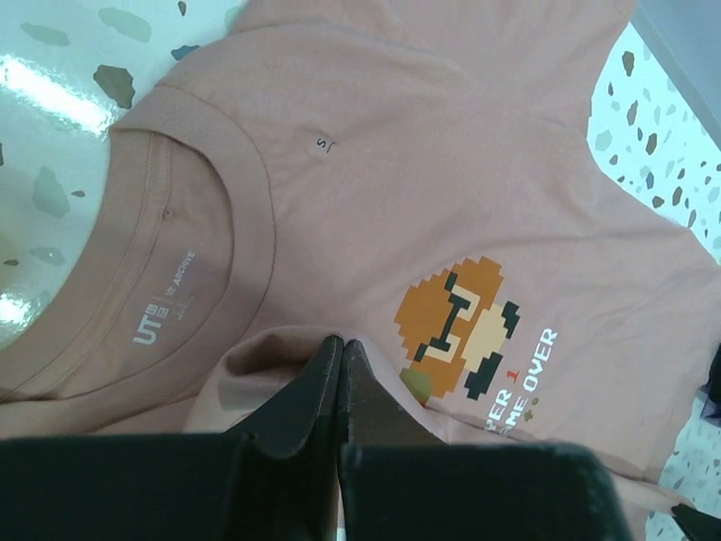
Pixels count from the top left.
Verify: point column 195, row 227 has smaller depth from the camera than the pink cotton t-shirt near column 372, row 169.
yes
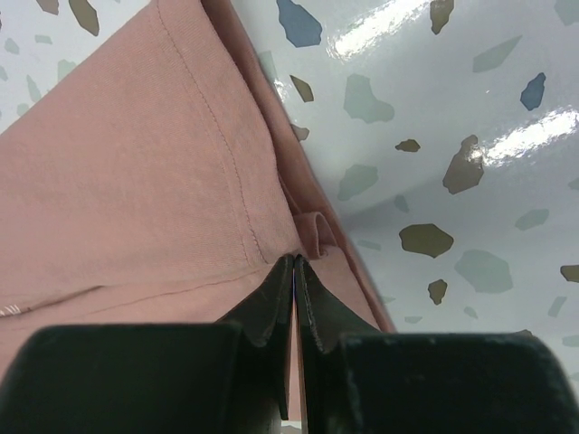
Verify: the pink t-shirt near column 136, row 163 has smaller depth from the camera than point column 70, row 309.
yes
